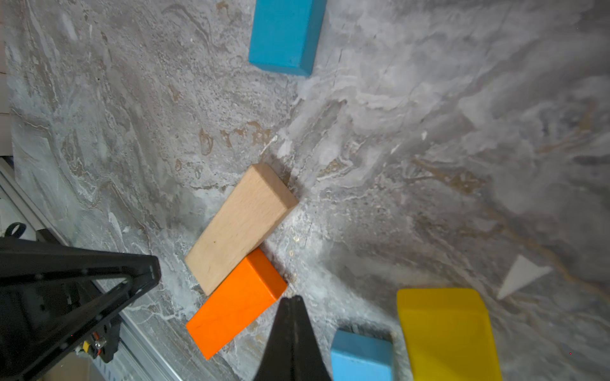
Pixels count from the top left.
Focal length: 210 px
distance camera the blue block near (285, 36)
The blue block near (285, 36) lies at roughly 3.7 inches from the camera.
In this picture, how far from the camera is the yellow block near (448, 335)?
The distance from the camera to the yellow block near (448, 335) is 3.2 inches.
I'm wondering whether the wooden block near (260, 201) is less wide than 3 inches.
yep
